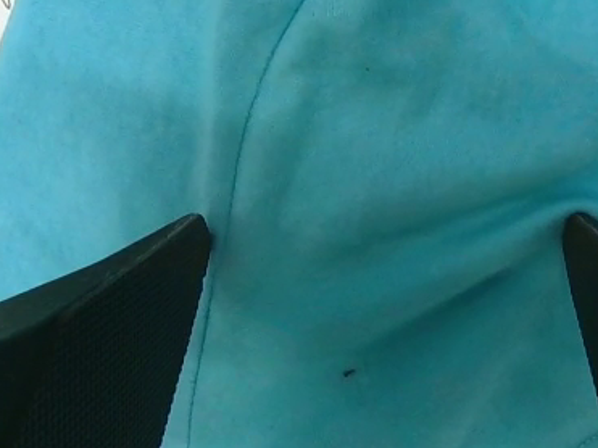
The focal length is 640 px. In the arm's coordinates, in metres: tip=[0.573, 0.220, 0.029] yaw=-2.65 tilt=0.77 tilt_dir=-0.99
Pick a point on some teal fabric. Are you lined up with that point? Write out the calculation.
Teal fabric: at (377, 16)
Where the gripper would land if lowered straight down: (384, 227)
Gap right in the picture ≈ -0.001 m
Gap up in the picture ≈ 0.048 m
Picture right, in the arm's axes = (cos(yaw), sin(yaw)) = (cos(-2.65), sin(-2.65)) = (-0.882, -0.472)
Picture up, in the arm's axes = (-sin(yaw), cos(yaw)) = (0.472, -0.882)
Move = gap right × picture right + gap up × picture up = -0.001 × (-0.882, -0.472) + 0.048 × (0.472, -0.882) = (0.024, -0.042) m
Target = tip + move = (0.573, 0.220) + (0.024, -0.042) = (0.597, 0.178) m
Distance to move = √(0.024² + (-0.042)²) = 0.048 m
Lined up (within 0.02 m)? 0.048 ≥ 0.02, so no
